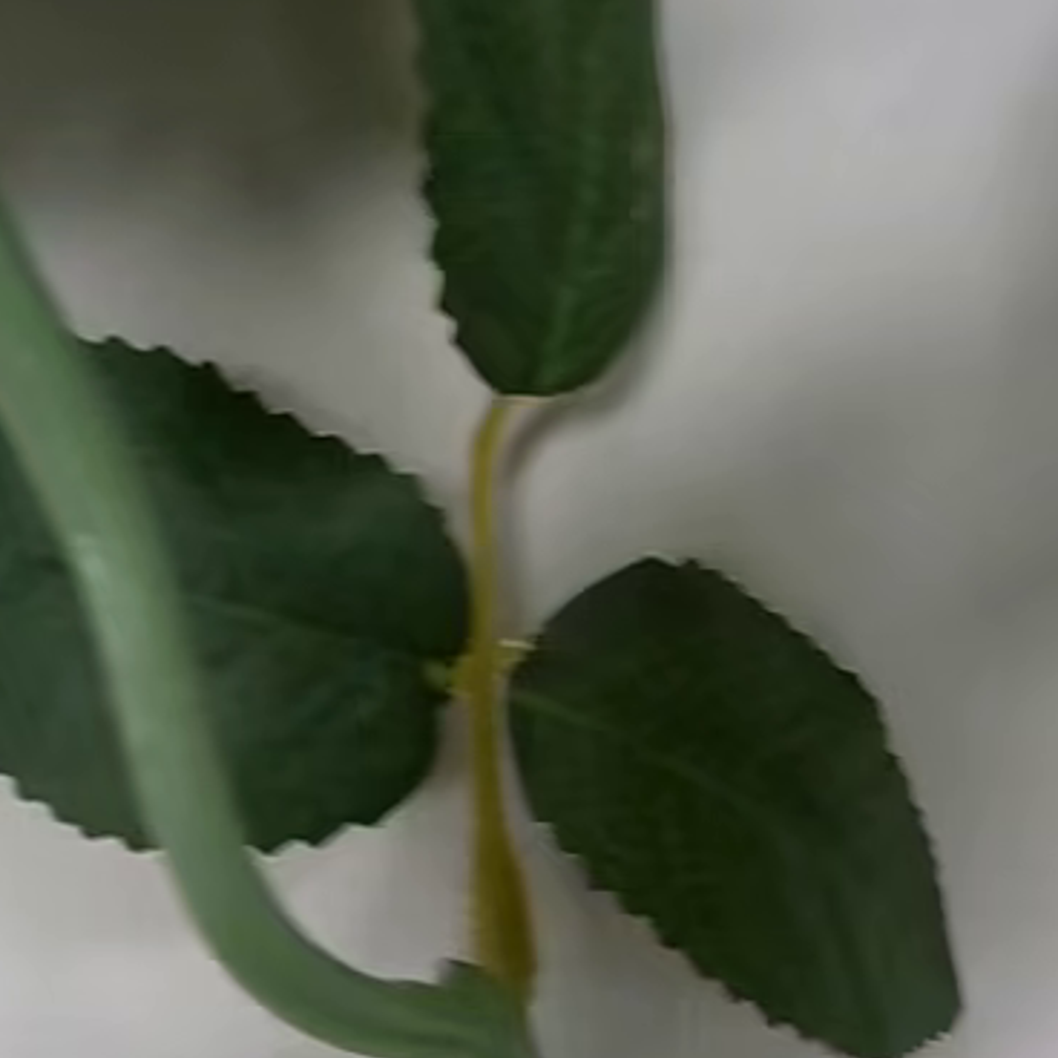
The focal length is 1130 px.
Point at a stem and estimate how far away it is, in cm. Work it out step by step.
Position in the image: (501, 935)
Endpoints: (482, 421), (505, 982)
Apparent span = √((505 - 482)² + (982 - 421)²) = 561 px
Actual span ≈ 4.8 cm
Depth = focal length · actual span / apparent span = 1130 · 4.8 / 561 = 9.7 cm
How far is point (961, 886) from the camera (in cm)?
10.6
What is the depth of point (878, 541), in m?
0.096
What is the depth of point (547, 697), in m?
0.092
